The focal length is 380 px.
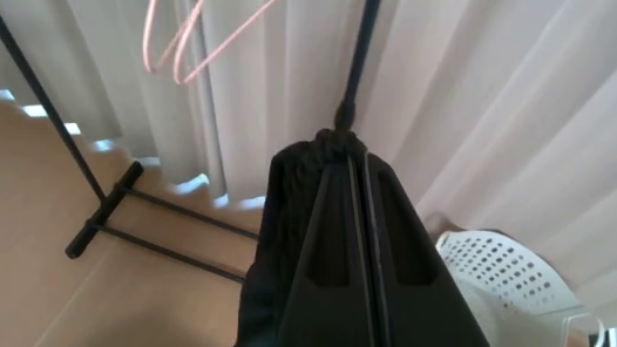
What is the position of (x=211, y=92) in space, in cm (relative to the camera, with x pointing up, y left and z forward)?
(20.6, 24.2, 98.6)

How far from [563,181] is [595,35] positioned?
1.201 ft

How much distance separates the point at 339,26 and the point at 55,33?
34.41 inches

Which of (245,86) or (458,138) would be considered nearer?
(458,138)

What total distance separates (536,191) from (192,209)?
111.7 centimetres

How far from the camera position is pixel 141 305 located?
3.975ft

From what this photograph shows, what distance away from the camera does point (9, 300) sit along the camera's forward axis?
118.7 cm

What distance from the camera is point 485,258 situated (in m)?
1.197

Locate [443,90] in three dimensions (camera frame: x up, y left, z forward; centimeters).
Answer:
(17.6, -29.0, 80.1)

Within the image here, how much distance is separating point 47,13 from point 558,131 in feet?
4.289

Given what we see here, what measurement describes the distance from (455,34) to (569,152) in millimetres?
343

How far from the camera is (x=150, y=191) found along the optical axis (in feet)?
4.764

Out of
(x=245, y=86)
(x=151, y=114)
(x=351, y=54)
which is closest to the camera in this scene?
(x=351, y=54)

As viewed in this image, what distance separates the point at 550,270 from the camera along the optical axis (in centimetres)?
105.4

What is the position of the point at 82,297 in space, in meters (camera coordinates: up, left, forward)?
(-0.386, 0.701, 1.209)

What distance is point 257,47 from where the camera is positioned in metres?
0.887

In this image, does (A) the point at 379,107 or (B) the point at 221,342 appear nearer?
(A) the point at 379,107

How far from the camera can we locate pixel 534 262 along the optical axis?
3.567 ft

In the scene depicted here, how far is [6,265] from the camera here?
1.247 m

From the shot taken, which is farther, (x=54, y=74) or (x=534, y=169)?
(x=54, y=74)

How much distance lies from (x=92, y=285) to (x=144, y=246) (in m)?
0.190

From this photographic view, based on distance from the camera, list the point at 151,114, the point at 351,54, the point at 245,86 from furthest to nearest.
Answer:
1. the point at 151,114
2. the point at 245,86
3. the point at 351,54

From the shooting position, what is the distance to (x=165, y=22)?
3.059 ft
